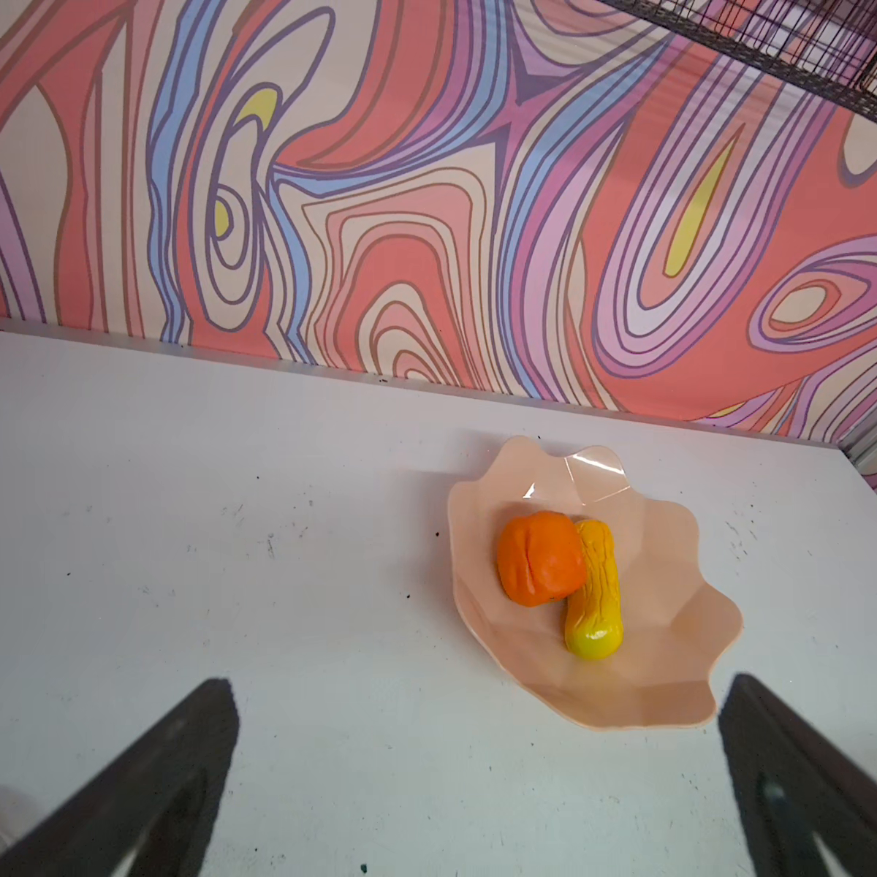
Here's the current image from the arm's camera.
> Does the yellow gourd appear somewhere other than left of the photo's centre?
yes
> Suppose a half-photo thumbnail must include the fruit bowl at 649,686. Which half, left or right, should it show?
right
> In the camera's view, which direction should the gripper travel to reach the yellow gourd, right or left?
right
